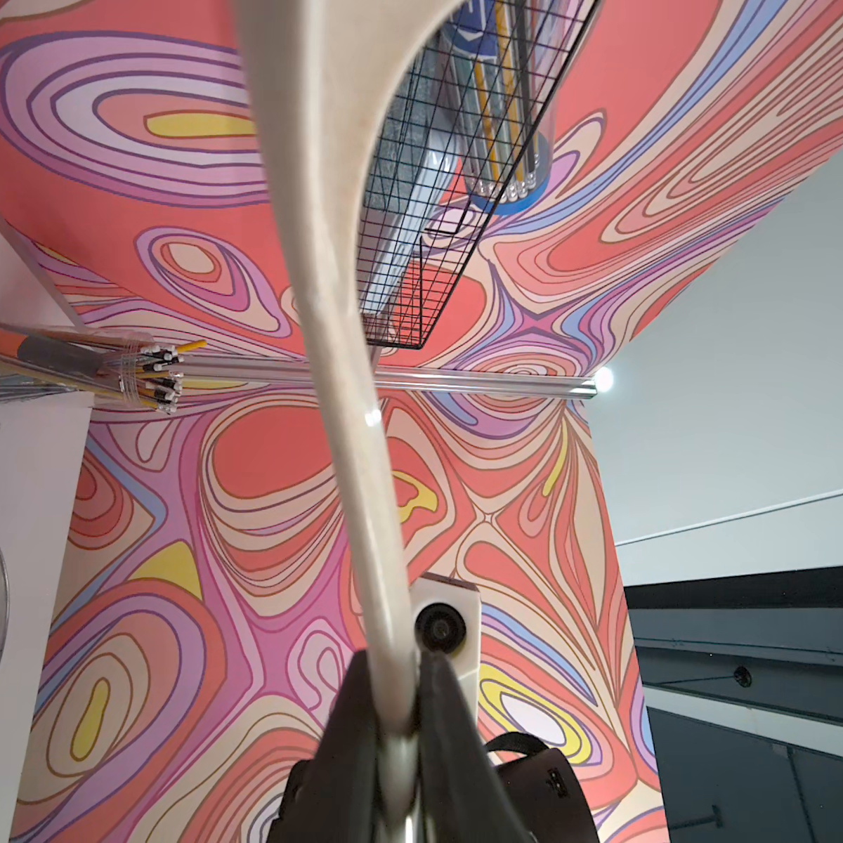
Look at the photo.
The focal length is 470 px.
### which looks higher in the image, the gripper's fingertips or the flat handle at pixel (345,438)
The flat handle at pixel (345,438) is higher in the image.

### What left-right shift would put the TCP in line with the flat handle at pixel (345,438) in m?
0.009 m left.

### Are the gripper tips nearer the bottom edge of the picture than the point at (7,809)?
No.

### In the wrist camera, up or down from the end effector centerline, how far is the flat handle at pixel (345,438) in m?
0.051 m up relative to the gripper axis.

